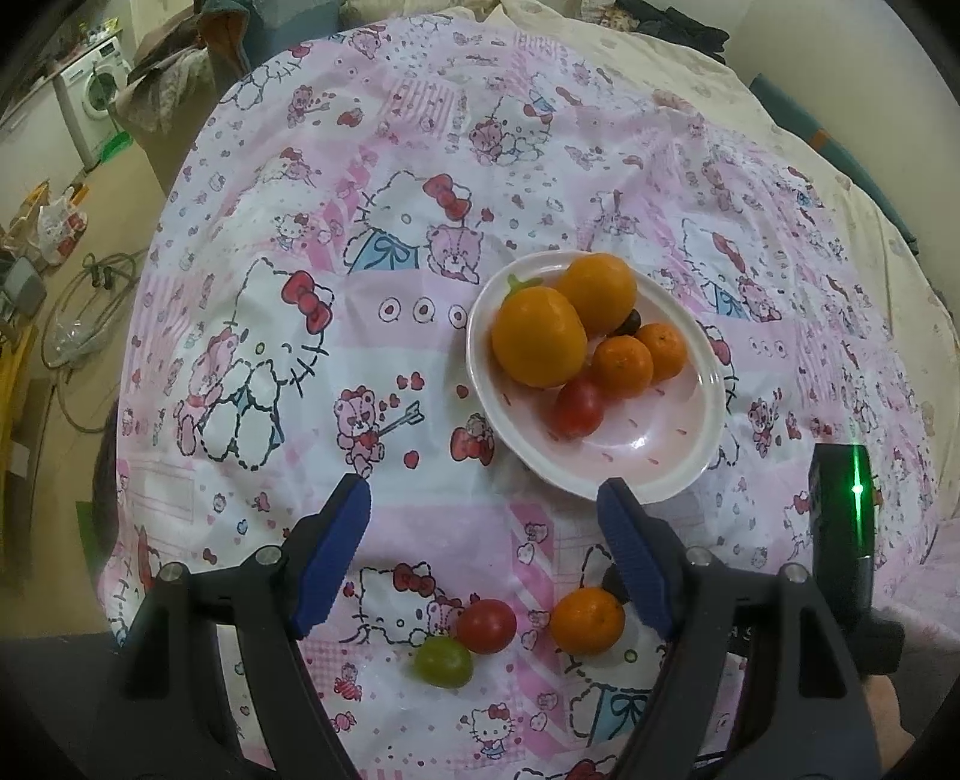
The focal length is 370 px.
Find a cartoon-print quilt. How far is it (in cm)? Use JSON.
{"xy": [348, 198], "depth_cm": 26.5}
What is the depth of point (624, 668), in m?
0.17
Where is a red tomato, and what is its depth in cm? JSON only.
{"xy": [488, 624], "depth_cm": 16.1}
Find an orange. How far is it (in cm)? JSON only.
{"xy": [538, 336], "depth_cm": 20.4}
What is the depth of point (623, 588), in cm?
18.4
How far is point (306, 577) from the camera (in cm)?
6.7
